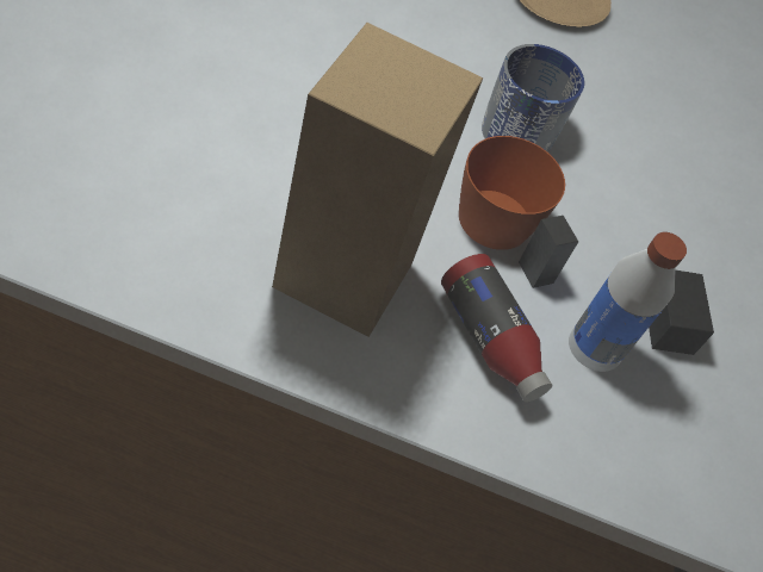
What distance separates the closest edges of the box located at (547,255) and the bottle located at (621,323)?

about 2.0 inches

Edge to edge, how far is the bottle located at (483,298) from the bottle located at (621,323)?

about 1.9 inches

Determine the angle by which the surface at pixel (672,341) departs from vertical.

about 0°

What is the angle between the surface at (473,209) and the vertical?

about 9°

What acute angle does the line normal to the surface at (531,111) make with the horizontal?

about 1°

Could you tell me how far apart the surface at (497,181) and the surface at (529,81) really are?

about 5.6 inches

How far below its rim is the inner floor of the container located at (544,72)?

about 3.6 inches

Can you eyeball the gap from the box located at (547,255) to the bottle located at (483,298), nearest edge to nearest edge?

about 1.9 inches

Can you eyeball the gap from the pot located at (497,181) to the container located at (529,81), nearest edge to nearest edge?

about 1.6 inches

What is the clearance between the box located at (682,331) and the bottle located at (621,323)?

about 1.3 inches

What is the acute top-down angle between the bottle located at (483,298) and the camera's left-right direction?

about 64°

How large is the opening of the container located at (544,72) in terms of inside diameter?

about 3.3 inches

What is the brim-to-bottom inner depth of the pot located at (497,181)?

about 2.8 inches

